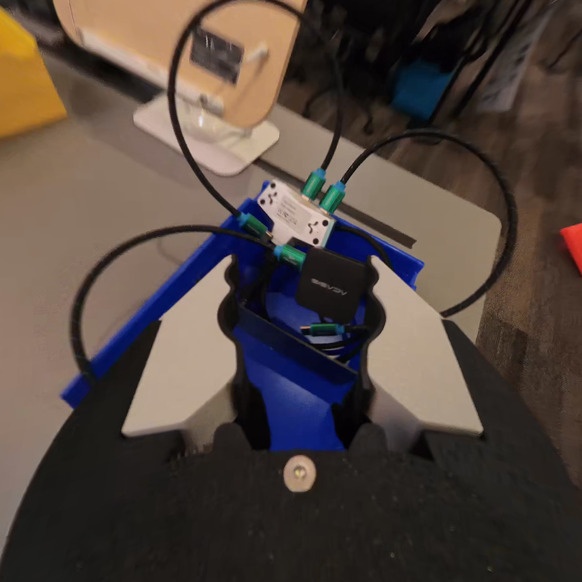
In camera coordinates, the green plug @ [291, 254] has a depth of 10.5 inches.
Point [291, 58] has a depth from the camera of 75.8 inches.
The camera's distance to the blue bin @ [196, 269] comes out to 11.2 inches.
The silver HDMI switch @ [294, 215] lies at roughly 11.9 inches from the camera.
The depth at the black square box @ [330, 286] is 9.9 inches.
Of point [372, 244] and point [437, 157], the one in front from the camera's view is point [372, 244].
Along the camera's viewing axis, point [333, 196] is 11.2 inches out.
